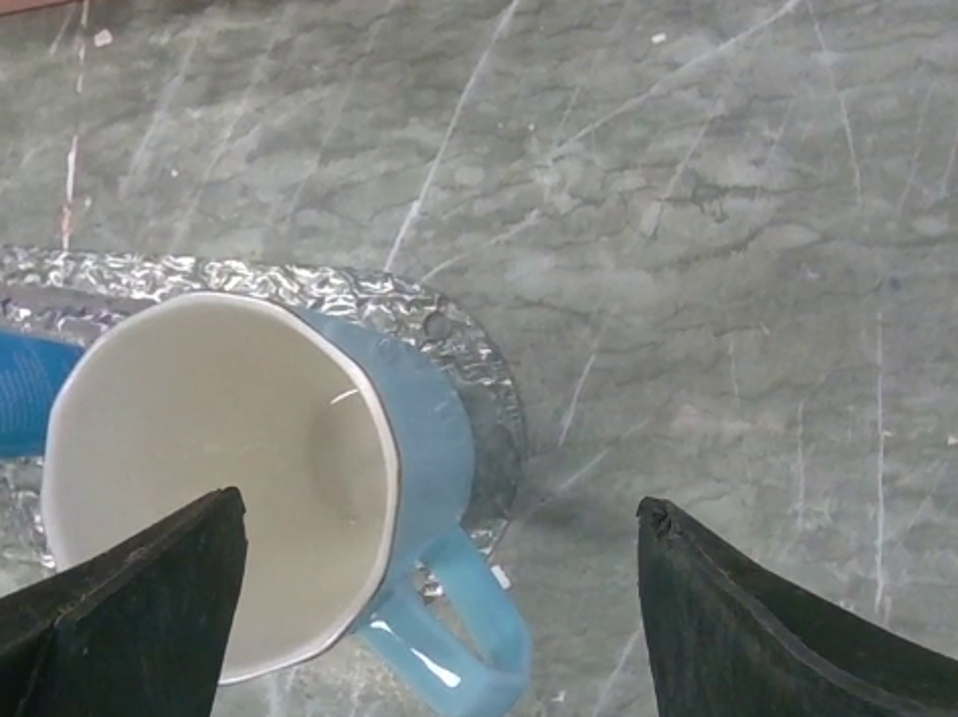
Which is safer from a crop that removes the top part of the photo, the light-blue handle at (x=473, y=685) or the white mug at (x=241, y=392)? the light-blue handle
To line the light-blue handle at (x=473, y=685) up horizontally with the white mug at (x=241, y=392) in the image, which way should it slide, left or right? left
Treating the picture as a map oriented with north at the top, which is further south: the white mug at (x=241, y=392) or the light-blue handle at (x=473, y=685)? the light-blue handle
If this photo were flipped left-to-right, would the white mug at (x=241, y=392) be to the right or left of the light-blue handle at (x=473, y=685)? right
